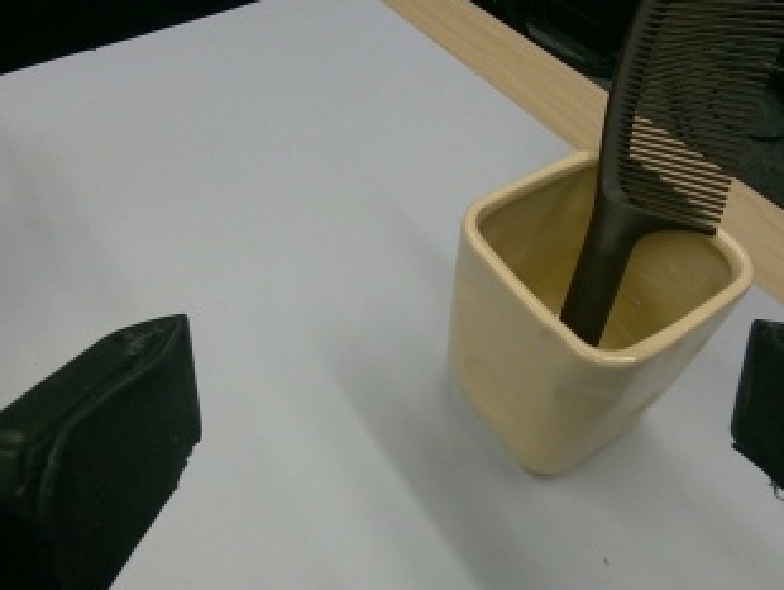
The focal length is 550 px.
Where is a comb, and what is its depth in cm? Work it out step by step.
Location: (701, 49)
Endpoints: (601, 137), (730, 184)
Span in the image = sqrt((730 - 601)**2 + (184 - 137)**2) = 137 px
Actual span ~ 4.7 cm
Depth = focal length * actual span / span in the image = 550 * 4.7 / 137 = 18.9 cm
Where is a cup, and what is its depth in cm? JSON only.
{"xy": [560, 393], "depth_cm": 18.4}
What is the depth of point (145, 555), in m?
0.231
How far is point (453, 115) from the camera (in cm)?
40.9
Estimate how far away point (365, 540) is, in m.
0.235
